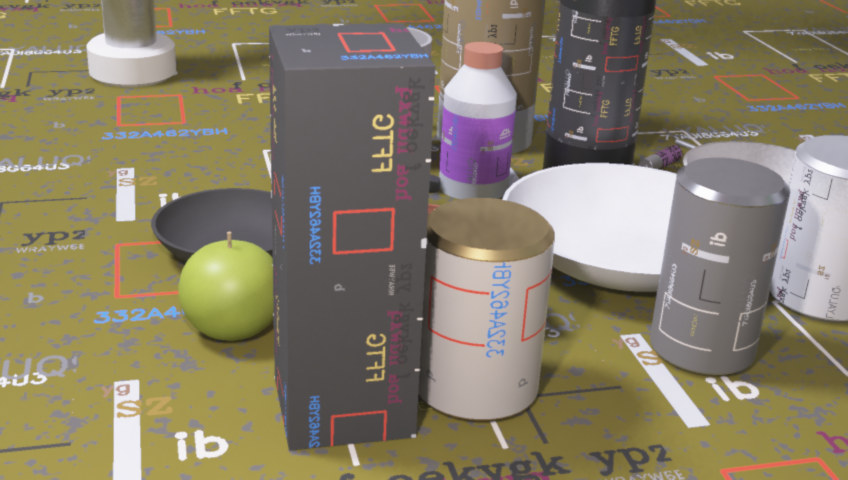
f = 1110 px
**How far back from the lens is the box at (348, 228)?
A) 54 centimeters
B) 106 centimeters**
A

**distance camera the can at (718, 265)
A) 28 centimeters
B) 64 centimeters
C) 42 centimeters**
B

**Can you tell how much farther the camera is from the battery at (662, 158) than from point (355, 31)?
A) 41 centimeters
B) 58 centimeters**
A

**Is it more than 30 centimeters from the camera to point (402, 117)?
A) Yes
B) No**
A

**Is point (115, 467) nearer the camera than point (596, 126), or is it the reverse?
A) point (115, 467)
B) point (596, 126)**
A

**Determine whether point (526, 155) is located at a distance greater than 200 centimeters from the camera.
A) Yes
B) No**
B

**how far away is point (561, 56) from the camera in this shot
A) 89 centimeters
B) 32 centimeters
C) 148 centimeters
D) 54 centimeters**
A

